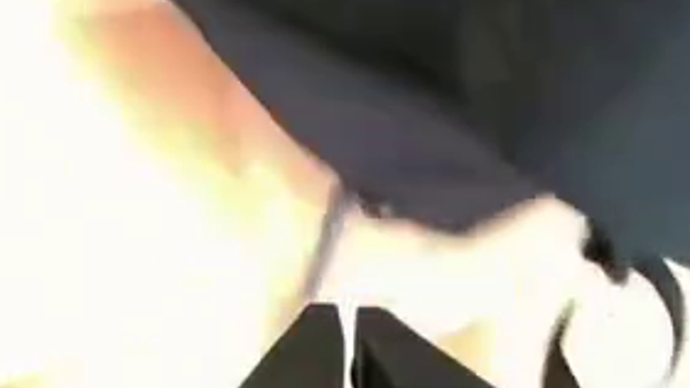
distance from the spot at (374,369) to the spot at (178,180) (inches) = 5.1
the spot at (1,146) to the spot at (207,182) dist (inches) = 2.1
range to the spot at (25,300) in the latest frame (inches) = 7.2
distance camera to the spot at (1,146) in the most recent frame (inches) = 7.3
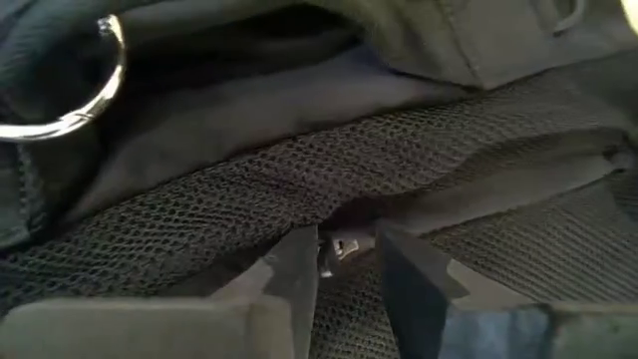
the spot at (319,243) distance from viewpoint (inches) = 4.0
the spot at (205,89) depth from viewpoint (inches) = 4.0
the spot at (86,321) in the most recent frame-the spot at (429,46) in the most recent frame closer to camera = spot at (86,321) in the most recent frame
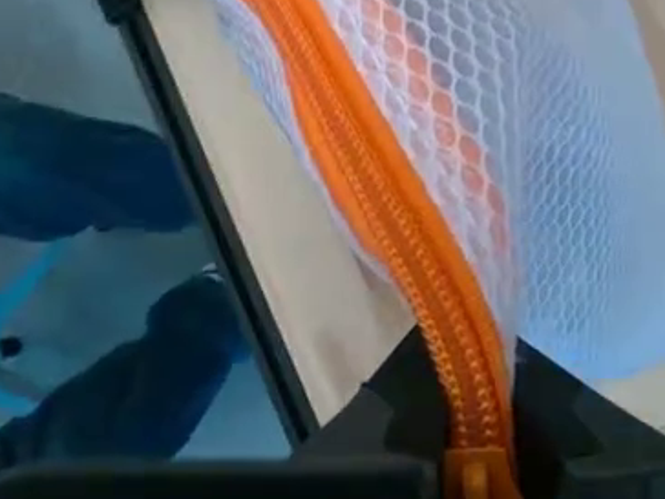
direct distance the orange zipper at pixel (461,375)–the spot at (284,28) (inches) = 2.0
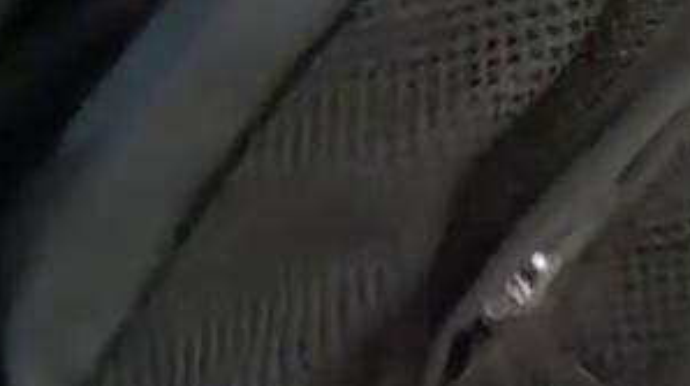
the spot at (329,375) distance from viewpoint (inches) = 4.1
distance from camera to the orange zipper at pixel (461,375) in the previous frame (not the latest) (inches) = 3.1
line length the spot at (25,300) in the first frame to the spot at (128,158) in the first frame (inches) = 1.7
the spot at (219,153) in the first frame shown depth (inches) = 8.4
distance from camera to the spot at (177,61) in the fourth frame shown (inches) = 4.3
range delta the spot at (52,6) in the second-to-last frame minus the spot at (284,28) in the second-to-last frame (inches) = 44.9
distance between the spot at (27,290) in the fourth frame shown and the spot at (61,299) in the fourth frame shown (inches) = 0.2
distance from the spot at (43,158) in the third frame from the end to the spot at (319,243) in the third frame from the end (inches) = 3.1
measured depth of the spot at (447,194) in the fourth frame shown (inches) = 4.3
